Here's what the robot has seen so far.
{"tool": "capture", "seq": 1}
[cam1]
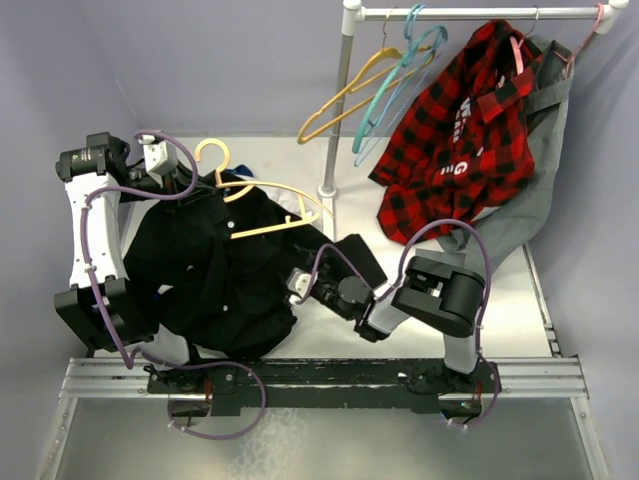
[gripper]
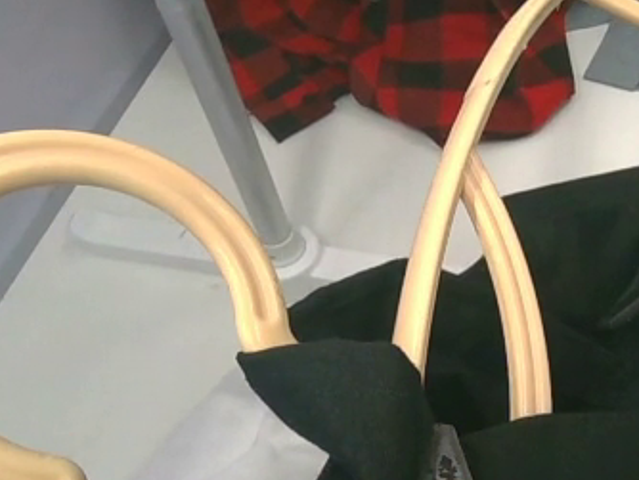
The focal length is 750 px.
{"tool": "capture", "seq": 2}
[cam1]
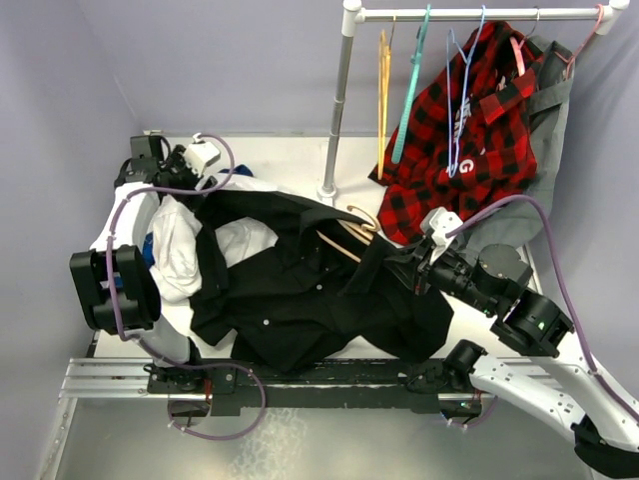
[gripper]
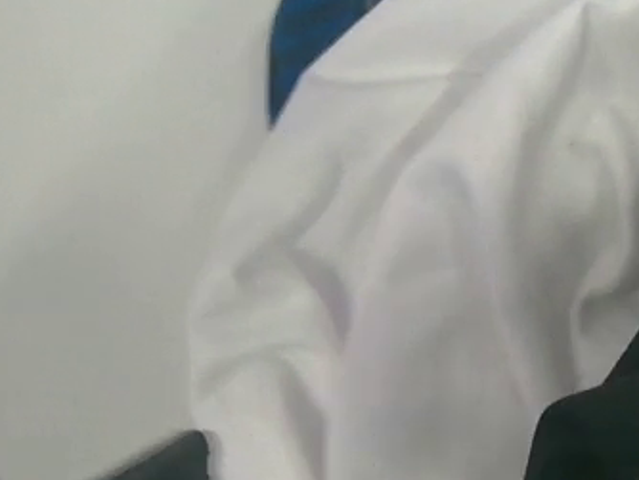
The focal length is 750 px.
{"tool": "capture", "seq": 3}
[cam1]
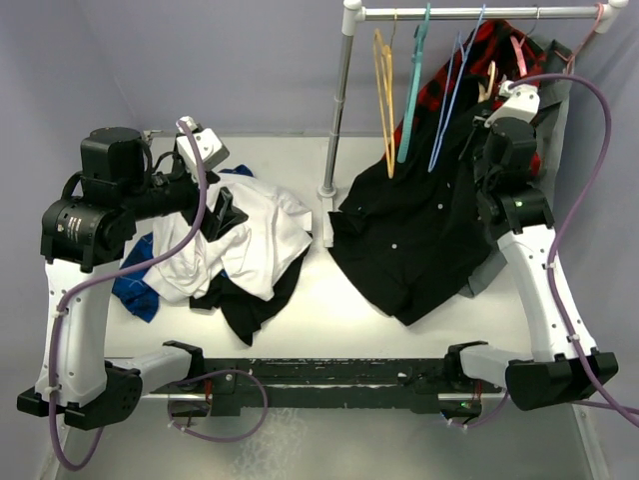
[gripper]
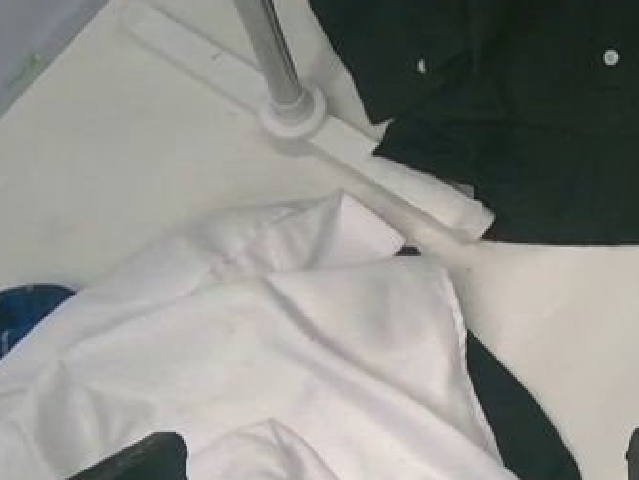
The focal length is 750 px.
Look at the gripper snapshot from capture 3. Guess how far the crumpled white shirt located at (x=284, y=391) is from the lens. Relative to the camera, the crumpled white shirt located at (x=284, y=391) sits at a depth of 485 mm.
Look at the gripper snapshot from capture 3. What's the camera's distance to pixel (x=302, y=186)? Judging by eye, pixel (x=302, y=186) is 620 mm from the camera.
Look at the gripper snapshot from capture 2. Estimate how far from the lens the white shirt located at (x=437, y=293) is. The white shirt located at (x=437, y=293) sits 187 mm from the camera.
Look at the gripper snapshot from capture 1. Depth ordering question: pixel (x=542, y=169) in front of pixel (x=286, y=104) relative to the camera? Yes
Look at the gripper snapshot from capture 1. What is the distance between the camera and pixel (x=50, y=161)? Pixel (x=50, y=161) lies at roughly 133 mm from the camera.
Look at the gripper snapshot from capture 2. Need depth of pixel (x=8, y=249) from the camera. The camera is separated from pixel (x=8, y=249) by 375 mm.
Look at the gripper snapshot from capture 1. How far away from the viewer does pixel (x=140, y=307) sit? The estimated depth of pixel (x=140, y=307) from the camera is 594 mm.
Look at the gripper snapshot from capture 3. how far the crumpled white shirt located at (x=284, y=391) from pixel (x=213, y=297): From the crumpled white shirt located at (x=284, y=391) to pixel (x=213, y=297) it is 77 mm.
